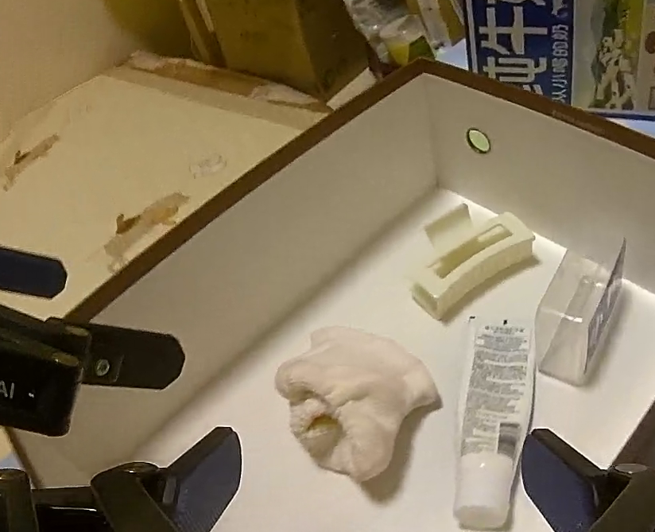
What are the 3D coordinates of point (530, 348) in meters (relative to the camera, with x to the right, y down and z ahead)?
(0.122, 0.049, 0.342)

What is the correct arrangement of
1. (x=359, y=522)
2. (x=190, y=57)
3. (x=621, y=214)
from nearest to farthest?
(x=359, y=522) < (x=621, y=214) < (x=190, y=57)

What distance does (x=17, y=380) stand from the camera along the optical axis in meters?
0.135

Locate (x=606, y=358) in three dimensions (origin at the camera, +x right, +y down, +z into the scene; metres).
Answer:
(0.168, 0.055, 0.330)

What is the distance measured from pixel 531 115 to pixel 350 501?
0.252 metres

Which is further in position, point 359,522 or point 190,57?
point 190,57

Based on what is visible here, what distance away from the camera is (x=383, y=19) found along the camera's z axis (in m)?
1.081

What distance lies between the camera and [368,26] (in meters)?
1.089

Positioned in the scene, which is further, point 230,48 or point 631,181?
point 230,48

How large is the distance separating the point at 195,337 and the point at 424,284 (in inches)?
5.74

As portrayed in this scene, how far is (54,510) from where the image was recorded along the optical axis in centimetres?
8.1

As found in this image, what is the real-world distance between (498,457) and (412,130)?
23.6 cm

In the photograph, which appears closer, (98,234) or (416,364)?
(416,364)

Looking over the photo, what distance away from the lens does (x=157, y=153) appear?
1.165 m

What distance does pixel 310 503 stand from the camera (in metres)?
0.313

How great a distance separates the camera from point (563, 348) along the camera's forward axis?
0.311 m

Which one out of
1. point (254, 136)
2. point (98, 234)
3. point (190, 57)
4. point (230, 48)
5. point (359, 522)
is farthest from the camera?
point (190, 57)

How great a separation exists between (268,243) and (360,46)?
100.3cm

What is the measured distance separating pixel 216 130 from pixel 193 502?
44.59 inches

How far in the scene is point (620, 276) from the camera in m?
0.350

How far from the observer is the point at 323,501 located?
0.313 m

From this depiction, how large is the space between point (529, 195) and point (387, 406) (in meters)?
0.185

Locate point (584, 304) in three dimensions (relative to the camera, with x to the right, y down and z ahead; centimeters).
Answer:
(13.8, 2.0, 30.0)
